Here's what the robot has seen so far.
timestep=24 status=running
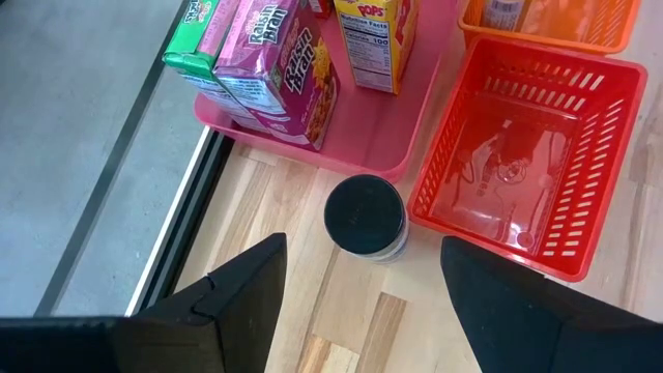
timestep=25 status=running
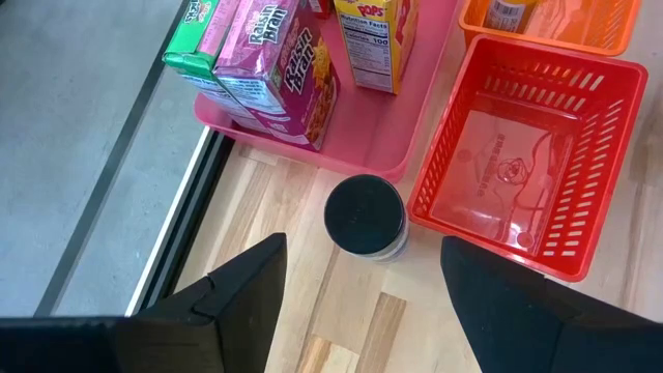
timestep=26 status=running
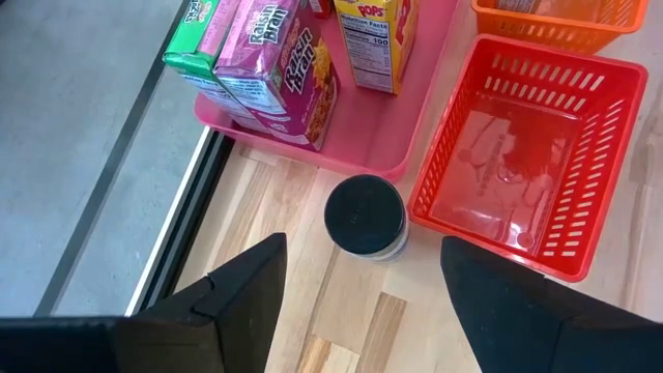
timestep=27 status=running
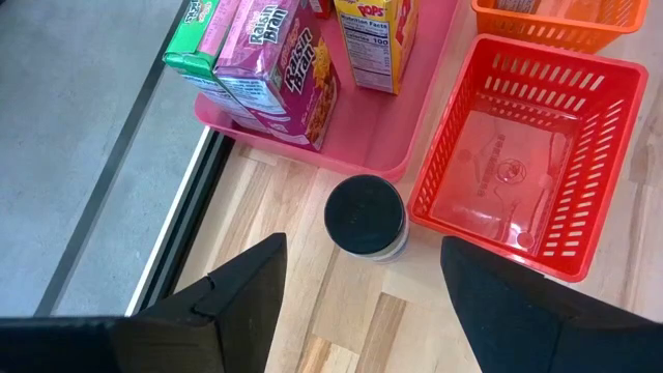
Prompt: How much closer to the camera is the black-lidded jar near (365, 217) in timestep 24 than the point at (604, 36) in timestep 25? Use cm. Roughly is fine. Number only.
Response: 7

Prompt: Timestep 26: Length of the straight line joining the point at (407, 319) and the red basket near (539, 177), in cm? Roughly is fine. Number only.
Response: 16

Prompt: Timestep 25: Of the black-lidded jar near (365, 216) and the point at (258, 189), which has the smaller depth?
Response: black-lidded jar near (365, 216)

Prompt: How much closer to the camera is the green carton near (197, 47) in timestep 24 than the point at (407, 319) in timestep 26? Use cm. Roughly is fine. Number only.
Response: 5

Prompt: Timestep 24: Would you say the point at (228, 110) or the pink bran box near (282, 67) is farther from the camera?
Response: point at (228, 110)

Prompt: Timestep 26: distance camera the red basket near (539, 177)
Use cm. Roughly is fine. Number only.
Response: 27

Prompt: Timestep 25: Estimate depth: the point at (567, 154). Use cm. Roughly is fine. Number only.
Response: 27

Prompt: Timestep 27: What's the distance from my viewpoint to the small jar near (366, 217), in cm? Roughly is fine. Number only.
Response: 18

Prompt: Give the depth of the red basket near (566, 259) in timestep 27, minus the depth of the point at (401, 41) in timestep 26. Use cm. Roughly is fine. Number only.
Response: -5

